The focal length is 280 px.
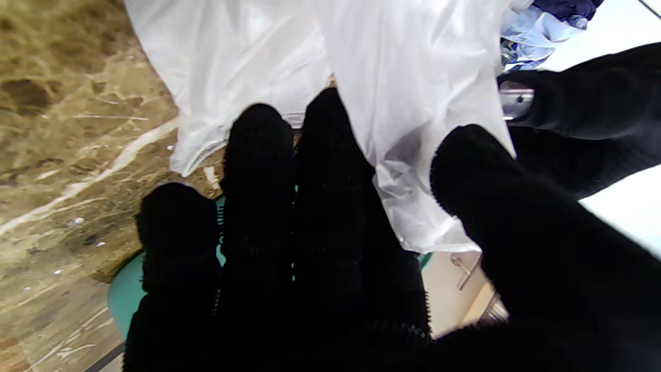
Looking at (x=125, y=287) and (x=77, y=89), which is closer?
(x=77, y=89)

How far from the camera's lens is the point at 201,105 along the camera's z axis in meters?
0.130

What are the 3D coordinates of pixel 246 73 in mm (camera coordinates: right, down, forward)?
(-36, -53, 135)

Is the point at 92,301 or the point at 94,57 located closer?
the point at 94,57

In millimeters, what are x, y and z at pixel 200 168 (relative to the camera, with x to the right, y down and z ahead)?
(-74, -10, 174)

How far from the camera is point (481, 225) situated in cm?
6.7

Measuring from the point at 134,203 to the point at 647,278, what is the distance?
186 mm

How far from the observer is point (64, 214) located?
4.77 inches

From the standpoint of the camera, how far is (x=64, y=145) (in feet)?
0.316

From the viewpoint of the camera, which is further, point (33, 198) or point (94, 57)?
point (33, 198)

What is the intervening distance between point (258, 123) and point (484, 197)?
0.064 metres

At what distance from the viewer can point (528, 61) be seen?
40.29 inches

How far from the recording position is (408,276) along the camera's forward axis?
0.315 ft

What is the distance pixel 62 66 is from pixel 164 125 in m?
0.047

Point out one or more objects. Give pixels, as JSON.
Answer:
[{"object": "white glove", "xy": [393, 104]}]

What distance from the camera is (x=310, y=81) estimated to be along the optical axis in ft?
0.596

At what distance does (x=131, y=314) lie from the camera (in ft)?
0.615

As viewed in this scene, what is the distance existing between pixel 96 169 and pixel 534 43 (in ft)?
4.138
